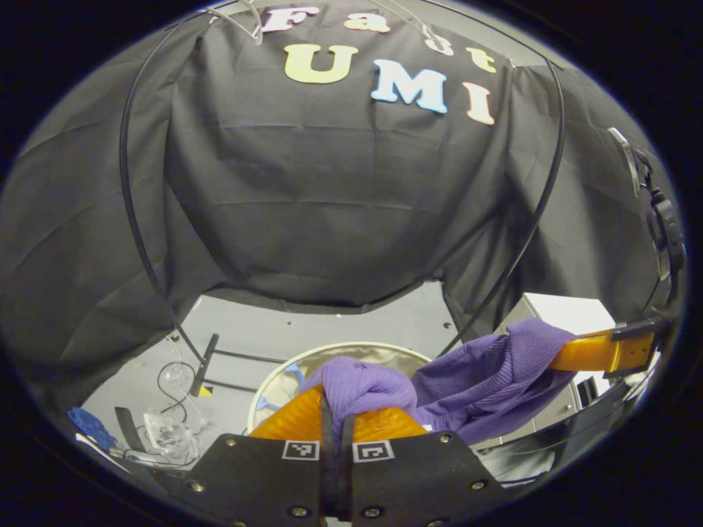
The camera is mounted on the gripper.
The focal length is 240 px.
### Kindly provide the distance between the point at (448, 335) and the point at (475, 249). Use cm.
56.1 cm

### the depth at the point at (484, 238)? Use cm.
114.5 cm

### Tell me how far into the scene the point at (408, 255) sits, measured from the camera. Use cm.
114.9 cm

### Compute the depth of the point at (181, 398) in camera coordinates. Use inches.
25.1 in

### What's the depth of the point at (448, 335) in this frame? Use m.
1.139 m

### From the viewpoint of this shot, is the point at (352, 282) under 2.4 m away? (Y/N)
Y

